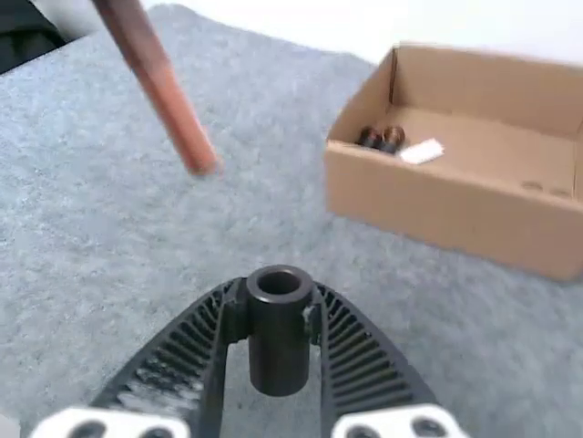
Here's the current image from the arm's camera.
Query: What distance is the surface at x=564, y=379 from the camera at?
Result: The depth is 9.6 in.
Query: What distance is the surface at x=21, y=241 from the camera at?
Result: The depth is 13.6 in.
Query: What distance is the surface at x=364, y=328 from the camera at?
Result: The depth is 4.1 in.
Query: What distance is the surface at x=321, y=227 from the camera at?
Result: The depth is 13.2 in.
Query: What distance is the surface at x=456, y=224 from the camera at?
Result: The depth is 11.6 in.
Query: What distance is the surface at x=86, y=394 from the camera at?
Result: The depth is 9.9 in.
